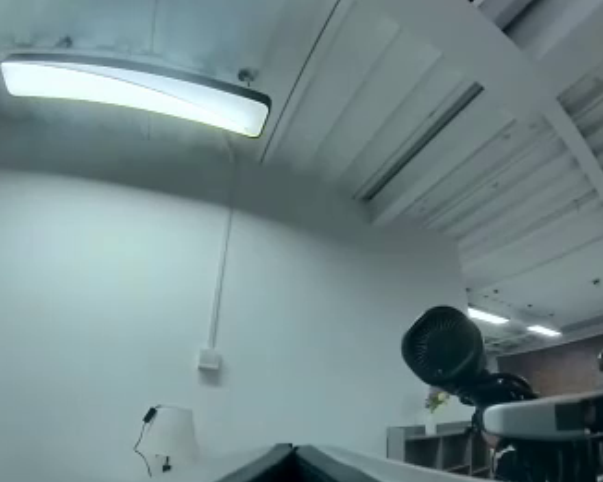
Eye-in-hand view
**Question:** Estimate how far the spot at pixel (100, 383) lies from the spot at pixel (433, 268) in the physical scene. Reply in plain English.
**Answer:** It's about 229 cm.

**Question:** Where along the depth axis is the spot at pixel (163, 157), counting from the camera? Reply in plain English.
**Answer:** Close to 156 cm.

**Question:** Determine whether the spot at pixel (433, 268) is located at a distance greater than 300 cm from the camera. Yes or no?
**Answer:** no

**Question:** Estimate the distance between the camera and the spot at pixel (100, 383). Reply in plain English.
**Answer:** I'd estimate 87 cm.

